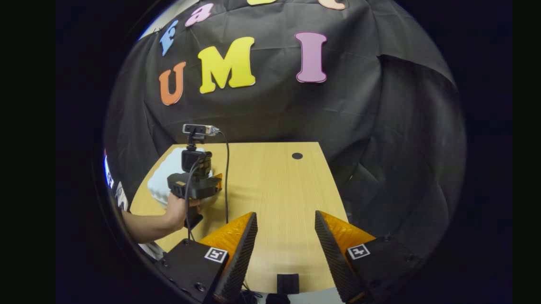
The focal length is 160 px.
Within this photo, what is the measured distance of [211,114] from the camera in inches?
32.25

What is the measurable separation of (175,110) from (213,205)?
2.560ft

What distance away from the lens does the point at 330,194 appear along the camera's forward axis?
20.52 inches

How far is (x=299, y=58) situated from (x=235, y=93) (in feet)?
1.255

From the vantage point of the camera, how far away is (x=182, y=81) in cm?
72.8

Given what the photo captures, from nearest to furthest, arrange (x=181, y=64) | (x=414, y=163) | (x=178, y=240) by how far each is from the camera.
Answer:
(x=178, y=240), (x=414, y=163), (x=181, y=64)

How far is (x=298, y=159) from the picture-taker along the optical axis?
734 millimetres

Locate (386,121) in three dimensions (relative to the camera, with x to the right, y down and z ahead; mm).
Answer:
(702, -212, 703)

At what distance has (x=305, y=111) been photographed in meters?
0.771

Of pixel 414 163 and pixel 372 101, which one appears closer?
pixel 414 163

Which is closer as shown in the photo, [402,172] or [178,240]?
[178,240]

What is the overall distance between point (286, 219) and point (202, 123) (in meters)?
0.782

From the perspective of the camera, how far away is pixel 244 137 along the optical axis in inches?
35.71

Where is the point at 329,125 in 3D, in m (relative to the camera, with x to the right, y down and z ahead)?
(0.340, -0.177, 0.816)

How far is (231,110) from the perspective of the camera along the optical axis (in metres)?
0.793

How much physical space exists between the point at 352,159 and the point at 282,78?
31.80 inches

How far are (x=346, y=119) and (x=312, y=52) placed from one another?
48.1 centimetres

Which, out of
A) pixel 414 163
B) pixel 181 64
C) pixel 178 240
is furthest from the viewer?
pixel 181 64

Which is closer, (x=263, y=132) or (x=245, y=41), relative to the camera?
(x=245, y=41)

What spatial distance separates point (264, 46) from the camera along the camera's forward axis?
0.565 meters

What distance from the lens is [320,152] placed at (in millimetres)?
769

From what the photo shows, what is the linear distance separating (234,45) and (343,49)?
22.51 inches

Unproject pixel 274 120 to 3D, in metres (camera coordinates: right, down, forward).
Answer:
(0.019, -0.194, 0.816)
